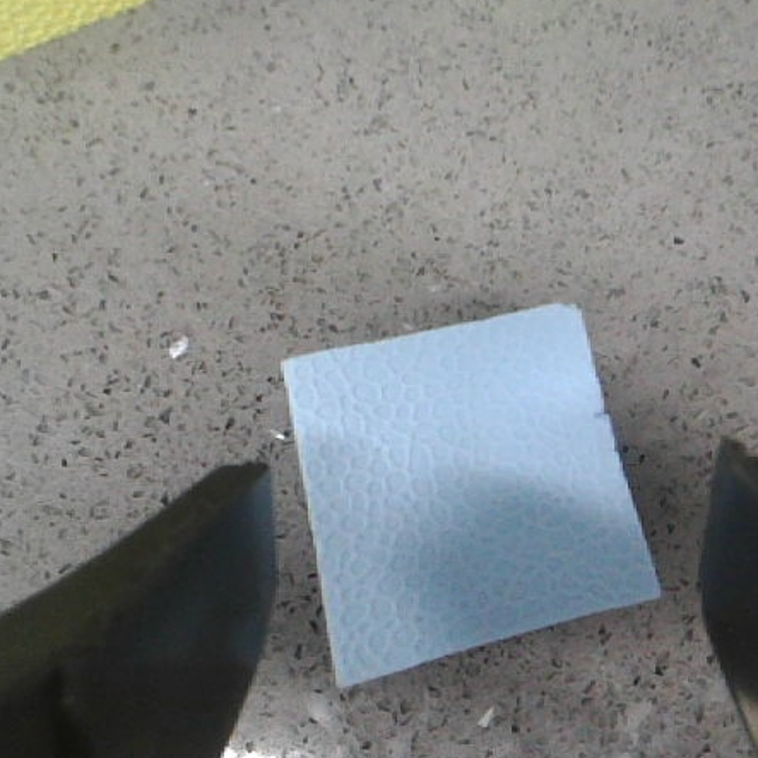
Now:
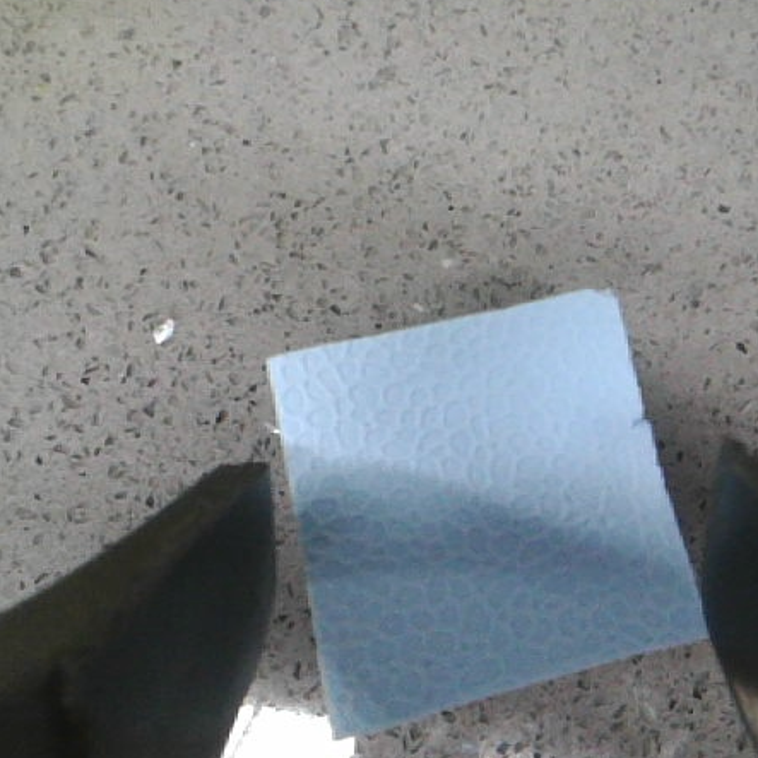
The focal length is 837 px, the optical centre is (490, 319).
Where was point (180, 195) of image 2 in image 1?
[194, 227]
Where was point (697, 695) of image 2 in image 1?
[658, 672]
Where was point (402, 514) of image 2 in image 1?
[398, 492]
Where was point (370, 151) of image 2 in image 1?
[365, 189]
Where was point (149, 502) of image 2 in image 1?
[164, 500]
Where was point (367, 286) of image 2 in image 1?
[361, 308]
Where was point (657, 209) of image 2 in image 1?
[620, 241]
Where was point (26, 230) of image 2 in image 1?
[55, 257]
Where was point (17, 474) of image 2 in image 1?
[45, 475]
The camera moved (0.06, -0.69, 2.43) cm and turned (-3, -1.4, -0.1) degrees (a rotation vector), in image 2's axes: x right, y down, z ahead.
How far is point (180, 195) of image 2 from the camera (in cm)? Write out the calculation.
In image 1: (194, 227)
Lens distortion: small
Without the rotation = (194, 227) rotated by (3, 1.4, 0.1) degrees = (215, 183)
Disparity in x = 215 − 180 = 35 px
Pixels from centre = 215 − 490 = -275 px
Depth = (focal length × move right − pixels from centre × move ahead) ÷ disparity = (837 × 0.06 − (-275) × 2.43) ÷ 35 = (50.22 − (-668.25)) ÷ 35 = 718.47 ÷ 35 = 20.5 cm
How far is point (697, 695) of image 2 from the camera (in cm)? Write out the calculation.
In image 1: (658, 672)
Lens distortion: small
Without the rotation = (658, 672) rotated by (3, 1.4, 0.1) degrees = (675, 623)
Disparity in y = 623 − 695 = -72 px
Pixels from centre = 623 − 319 = 304 px
Depth = (focal length × move down − pixels from centre × move ahead) ÷ disparity = (837 × (-0.69) − 304 × 2.43) ÷ (-72) = (-577.53 − 738.72) ÷ (-72) = -1316.25 ÷ (-72) = 18.3 cm
